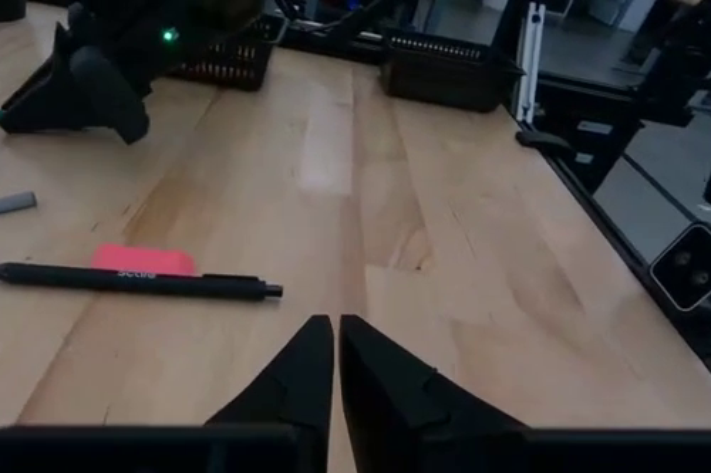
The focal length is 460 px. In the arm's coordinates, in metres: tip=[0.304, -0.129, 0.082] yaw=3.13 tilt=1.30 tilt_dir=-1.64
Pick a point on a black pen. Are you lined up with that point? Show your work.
Black pen: at (212, 286)
Spot straight below the gripper: below the picture
Gap right in the picture ≈ -0.039 m
Gap up in the picture ≈ 0.106 m
Picture right, in the arm's axes = (cos(yaw), sin(yaw)) = (cos(3.13), sin(3.13)) = (-1.000, 0.012)
Picture up, in the arm's axes = (-sin(yaw), cos(yaw)) = (-0.012, -1.000)
Move = gap right × picture right + gap up × picture up = -0.039 × (-1.000, 0.012) + 0.106 × (-0.012, -1.000) = (0.038, -0.106) m
Goal = tip + move = (0.304, -0.129) + (0.038, -0.106) = (0.342, -0.235) m
Length of the move = √(0.038² + (-0.106)²) = 0.113 m
Lined up (within 0.02 m)? 0.113 ≥ 0.02, so no
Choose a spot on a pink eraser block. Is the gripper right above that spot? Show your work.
Pink eraser block: at (114, 257)
Spot straight below the gripper: below the picture
Gap right in the picture ≈ -0.092 m
Gap up in the picture ≈ 0.118 m
Picture right, in the arm's axes = (cos(yaw), sin(yaw)) = (cos(3.13), sin(3.13)) = (-1.000, 0.012)
Picture up, in the arm's axes = (-sin(yaw), cos(yaw)) = (-0.012, -1.000)
Move = gap right × picture right + gap up × picture up = -0.092 × (-1.000, 0.012) + 0.118 × (-0.012, -1.000) = (0.091, -0.119) m
Goal = tip + move = (0.304, -0.129) + (0.091, -0.119) = (0.395, -0.248) m
Length of the move = √(0.091² + (-0.119)²) = 0.150 m
Lined up (within 0.02 m)? 0.150 ≥ 0.02, so no
